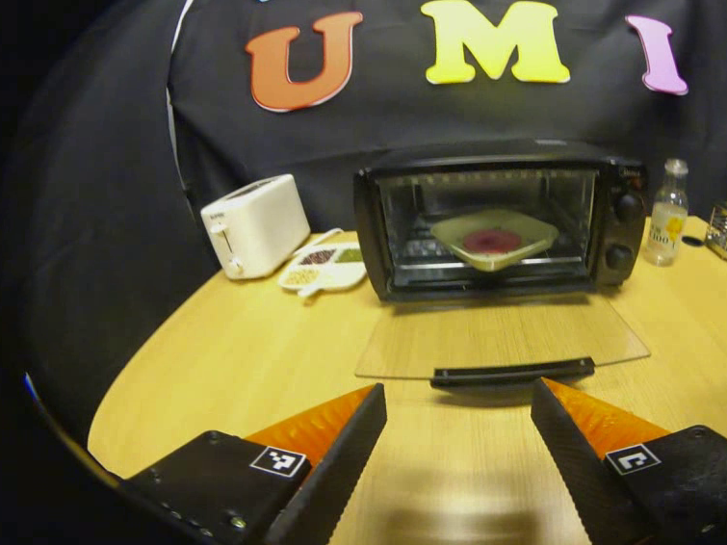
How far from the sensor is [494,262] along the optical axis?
0.31 meters

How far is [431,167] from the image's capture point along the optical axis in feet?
0.91

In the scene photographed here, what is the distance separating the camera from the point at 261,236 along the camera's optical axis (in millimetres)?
492

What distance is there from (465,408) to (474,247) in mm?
219

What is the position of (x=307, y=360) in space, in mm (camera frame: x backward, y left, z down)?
(-335, 68, 112)

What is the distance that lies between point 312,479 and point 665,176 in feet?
1.69

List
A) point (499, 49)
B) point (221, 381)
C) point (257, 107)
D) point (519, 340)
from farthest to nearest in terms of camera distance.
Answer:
point (257, 107)
point (499, 49)
point (221, 381)
point (519, 340)

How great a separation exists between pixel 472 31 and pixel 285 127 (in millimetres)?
481

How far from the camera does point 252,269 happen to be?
1.654 ft

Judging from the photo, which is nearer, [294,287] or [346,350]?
[346,350]

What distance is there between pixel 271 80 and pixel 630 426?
0.83 metres

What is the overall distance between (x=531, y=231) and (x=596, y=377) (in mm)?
223

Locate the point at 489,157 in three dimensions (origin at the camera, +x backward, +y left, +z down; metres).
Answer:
(-0.262, -0.117, -0.129)

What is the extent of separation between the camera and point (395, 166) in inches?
11.59

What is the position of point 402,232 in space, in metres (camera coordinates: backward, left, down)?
(-0.410, -0.052, -0.060)

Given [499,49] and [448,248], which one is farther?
[499,49]

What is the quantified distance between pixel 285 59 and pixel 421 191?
1.682 ft

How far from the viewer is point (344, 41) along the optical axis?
0.50 metres

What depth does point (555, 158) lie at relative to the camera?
239 mm

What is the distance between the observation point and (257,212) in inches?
18.88

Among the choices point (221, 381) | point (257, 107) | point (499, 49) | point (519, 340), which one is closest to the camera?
point (519, 340)

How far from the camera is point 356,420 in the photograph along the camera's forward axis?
116mm

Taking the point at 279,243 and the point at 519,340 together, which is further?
the point at 279,243
